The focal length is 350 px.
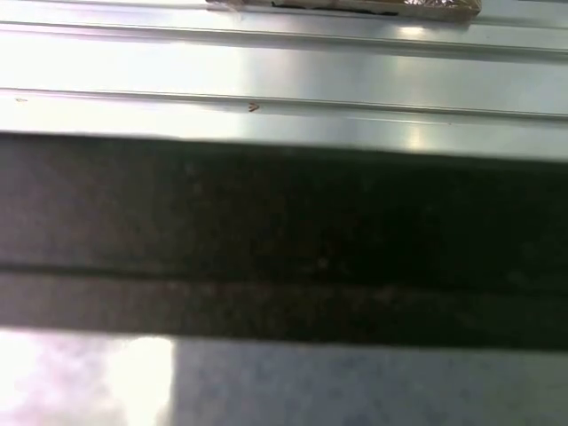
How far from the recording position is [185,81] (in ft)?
0.665

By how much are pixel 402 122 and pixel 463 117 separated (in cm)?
3.6

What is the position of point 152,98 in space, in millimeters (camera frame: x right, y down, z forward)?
(-75, -68, 202)

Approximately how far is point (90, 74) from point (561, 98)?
273mm

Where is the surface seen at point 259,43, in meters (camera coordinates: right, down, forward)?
(-0.013, -0.101, 0.204)

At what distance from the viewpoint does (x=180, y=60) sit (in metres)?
0.203

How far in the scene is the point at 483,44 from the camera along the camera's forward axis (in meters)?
0.204

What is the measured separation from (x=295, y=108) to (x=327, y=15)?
0.059 m

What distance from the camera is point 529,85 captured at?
0.666 ft

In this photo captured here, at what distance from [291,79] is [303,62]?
12 mm

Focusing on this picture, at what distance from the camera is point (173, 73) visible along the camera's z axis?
0.203 metres

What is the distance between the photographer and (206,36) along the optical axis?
0.204 metres

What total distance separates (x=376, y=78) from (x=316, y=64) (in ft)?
0.118

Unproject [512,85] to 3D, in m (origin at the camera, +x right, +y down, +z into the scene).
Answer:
(0.134, -0.077, 0.203)

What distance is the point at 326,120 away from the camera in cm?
20.2

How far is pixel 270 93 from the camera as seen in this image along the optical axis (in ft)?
0.666

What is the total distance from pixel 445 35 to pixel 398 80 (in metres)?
0.040

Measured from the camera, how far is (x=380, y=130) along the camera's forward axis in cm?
20.2
